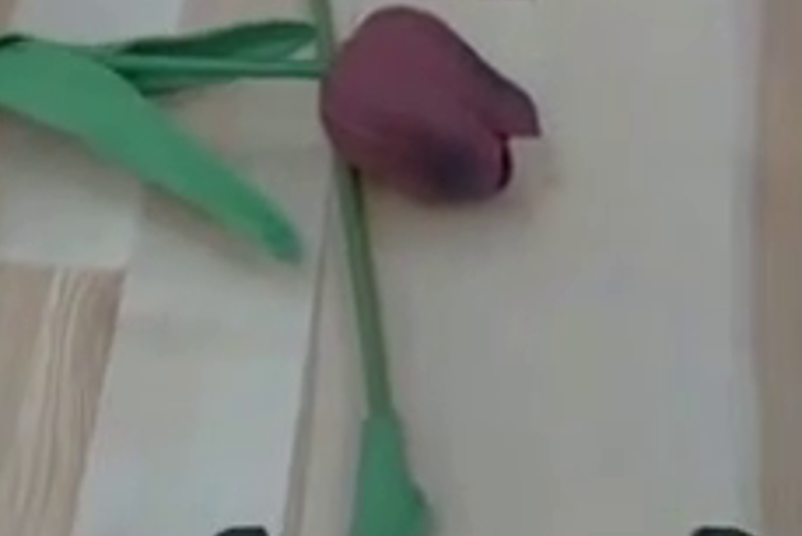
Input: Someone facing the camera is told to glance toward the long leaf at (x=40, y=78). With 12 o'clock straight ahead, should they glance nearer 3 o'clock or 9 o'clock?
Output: 3 o'clock
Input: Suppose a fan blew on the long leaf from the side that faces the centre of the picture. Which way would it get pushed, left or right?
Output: left
